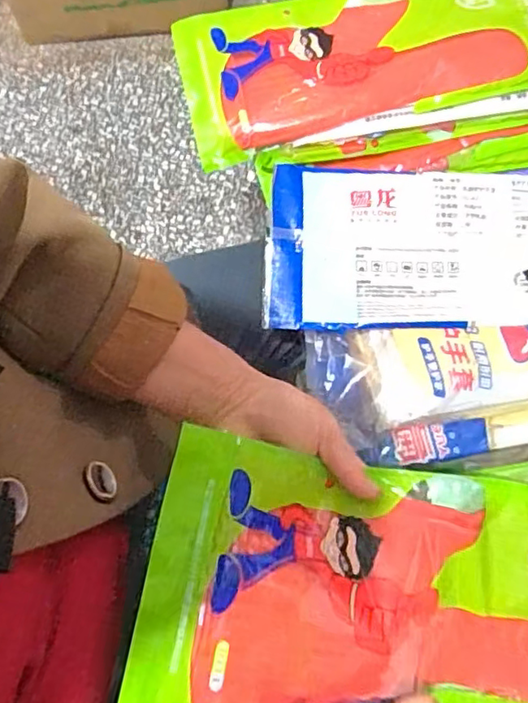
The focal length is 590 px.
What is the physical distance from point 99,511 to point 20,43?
1301mm

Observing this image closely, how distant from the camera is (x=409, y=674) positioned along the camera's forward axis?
0.429 metres

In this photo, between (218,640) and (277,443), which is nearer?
(218,640)

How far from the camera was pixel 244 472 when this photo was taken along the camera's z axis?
0.389 meters

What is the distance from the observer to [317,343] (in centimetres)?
52.5

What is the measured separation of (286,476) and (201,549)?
0.227ft

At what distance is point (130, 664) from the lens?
354 mm

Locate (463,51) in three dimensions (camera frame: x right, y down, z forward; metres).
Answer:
(0.189, -0.288, 0.509)

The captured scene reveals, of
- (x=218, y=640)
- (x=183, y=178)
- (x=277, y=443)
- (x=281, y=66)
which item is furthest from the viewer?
(x=183, y=178)

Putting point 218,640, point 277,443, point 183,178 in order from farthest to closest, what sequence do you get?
point 183,178, point 277,443, point 218,640

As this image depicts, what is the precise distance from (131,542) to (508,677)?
0.280m

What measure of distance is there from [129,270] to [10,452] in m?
0.138

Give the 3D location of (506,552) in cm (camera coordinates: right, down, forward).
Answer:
(17.2, 13.3, 46.0)

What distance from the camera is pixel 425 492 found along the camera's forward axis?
17.43 inches

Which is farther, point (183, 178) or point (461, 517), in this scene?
point (183, 178)

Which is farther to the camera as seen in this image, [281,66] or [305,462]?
[281,66]

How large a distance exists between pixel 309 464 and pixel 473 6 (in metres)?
0.455

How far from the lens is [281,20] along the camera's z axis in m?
0.510

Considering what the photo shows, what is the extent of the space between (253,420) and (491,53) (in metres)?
0.405

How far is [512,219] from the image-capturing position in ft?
1.705

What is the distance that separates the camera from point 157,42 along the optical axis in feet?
4.124

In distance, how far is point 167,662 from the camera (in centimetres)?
35.8

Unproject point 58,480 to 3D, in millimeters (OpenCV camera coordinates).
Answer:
(-113, 64, 342)
